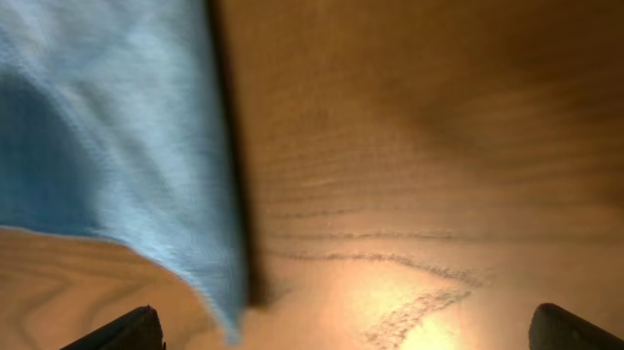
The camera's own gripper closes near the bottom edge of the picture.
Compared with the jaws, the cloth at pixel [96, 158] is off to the left.
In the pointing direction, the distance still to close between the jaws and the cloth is one hundred forty-nine millimetres.
